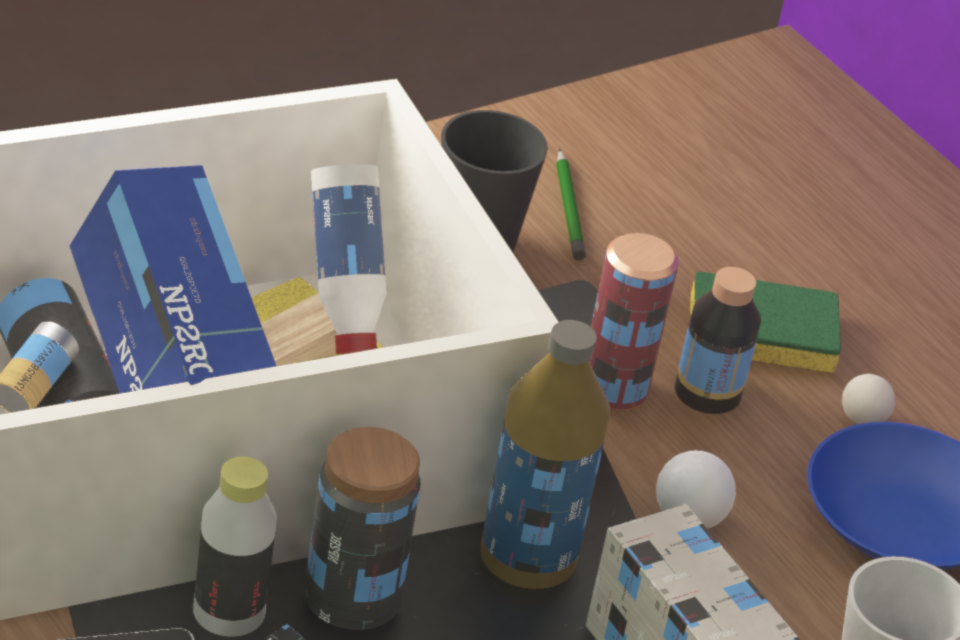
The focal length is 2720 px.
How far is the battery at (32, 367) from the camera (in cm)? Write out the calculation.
Physical size ≈ 3.2 cm
Edges: (16, 354), (53, 383)
Apparent size = √((53 − 16)² + (383 − 354)²) = 47 px
Distance from the camera = focal length × physical size ÷ apparent size = 2720 × 3.2 ÷ 47 = 185.2 cm
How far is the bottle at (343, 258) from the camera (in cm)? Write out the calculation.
Physical size ≈ 4.7 cm
Edges: (317, 261), (383, 256)
Apparent size = √((383 − 317)² + (261 − 256)²) = 66 px
Distance from the camera = focal length × physical size ÷ apparent size = 2720 × 4.7 ÷ 66 = 193.7 cm
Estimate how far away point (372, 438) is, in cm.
177.9
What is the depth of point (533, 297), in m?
1.857
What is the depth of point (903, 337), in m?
2.160
